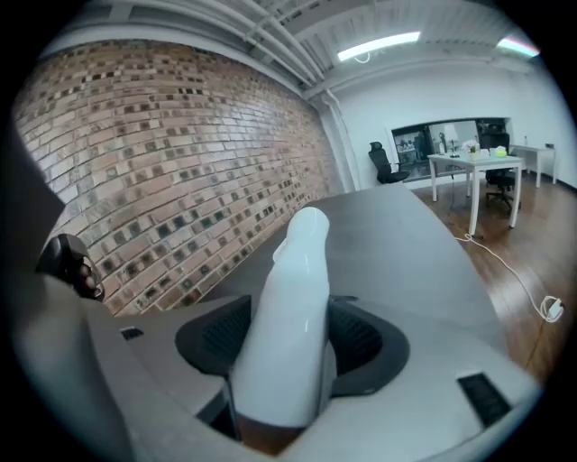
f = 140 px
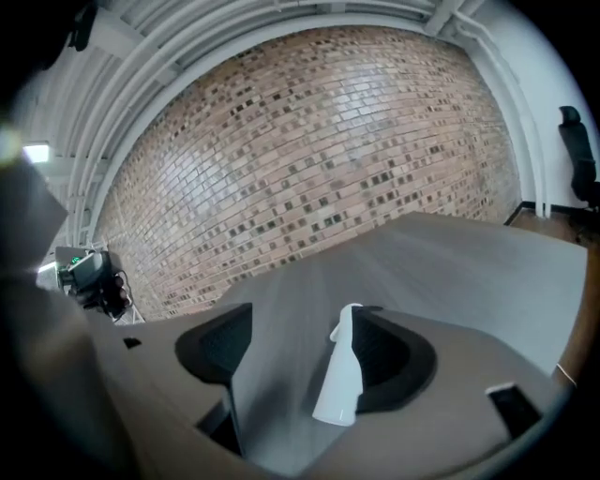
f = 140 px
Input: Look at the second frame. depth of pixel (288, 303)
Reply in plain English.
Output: Estimated at 0.43 meters.
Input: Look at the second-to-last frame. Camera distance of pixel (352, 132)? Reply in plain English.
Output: Approximately 2.41 meters.
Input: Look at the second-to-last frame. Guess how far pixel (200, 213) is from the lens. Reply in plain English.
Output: 0.57 meters.
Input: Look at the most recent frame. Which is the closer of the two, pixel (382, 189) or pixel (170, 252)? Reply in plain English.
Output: Pixel (382, 189), it seems.
